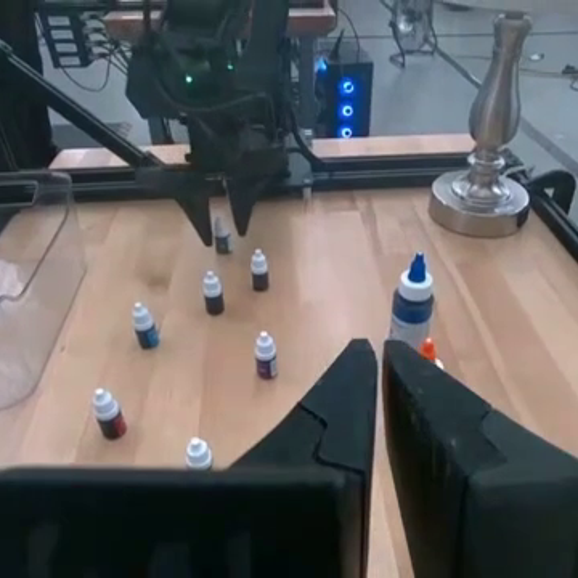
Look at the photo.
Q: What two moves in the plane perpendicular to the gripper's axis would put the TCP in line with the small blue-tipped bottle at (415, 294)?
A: Move the gripper 62 mm right and 104 mm down.
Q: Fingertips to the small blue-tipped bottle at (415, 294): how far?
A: The gap is 332 mm.
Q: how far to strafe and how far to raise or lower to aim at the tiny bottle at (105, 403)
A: About 183 mm left and 171 mm down.
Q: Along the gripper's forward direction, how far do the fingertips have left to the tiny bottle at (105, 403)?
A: About 249 mm along the axis.
